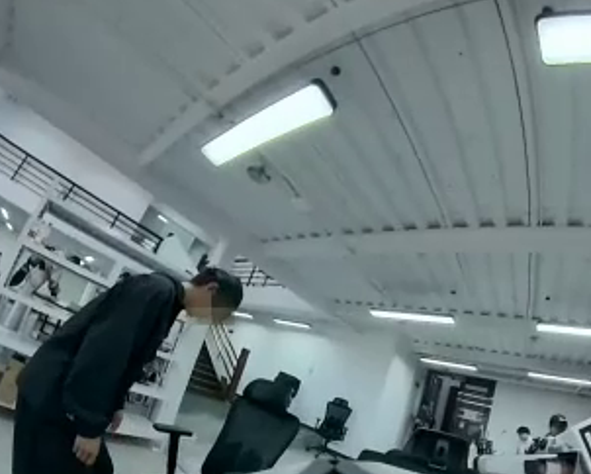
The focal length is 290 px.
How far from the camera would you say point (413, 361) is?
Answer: 5351 mm or so.
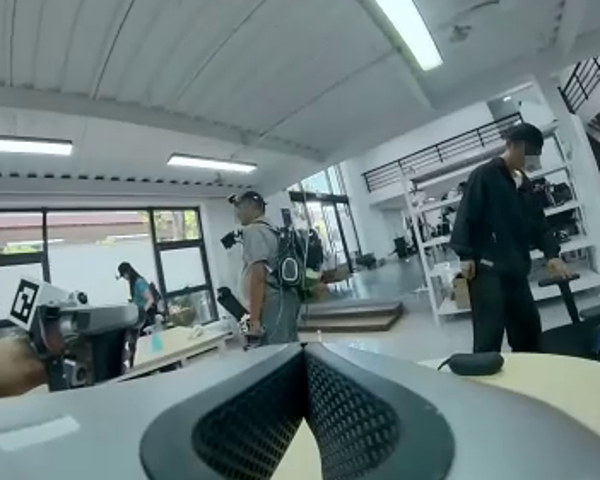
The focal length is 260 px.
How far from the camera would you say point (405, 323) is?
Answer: 3306 mm or so.
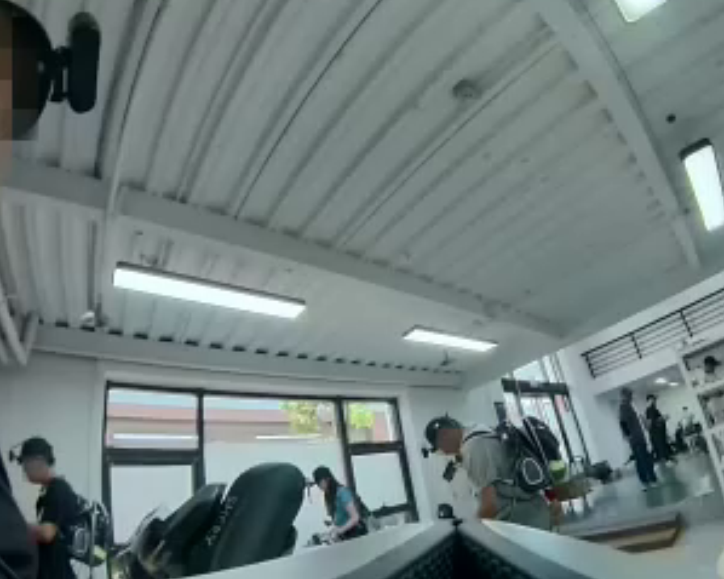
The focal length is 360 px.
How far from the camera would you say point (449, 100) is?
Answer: 1744 mm or so.
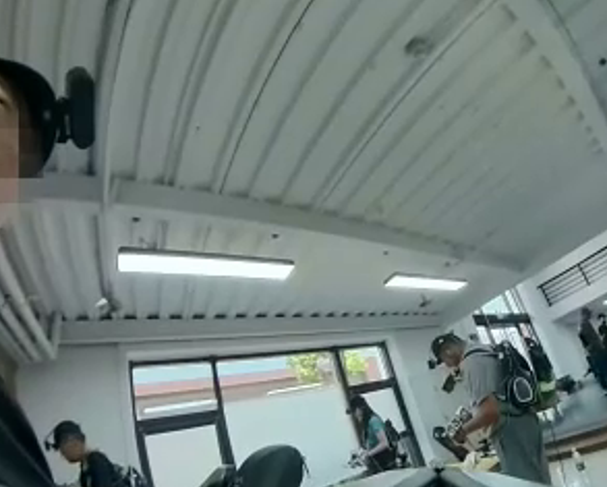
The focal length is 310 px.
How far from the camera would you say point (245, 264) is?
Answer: 2388 mm or so.
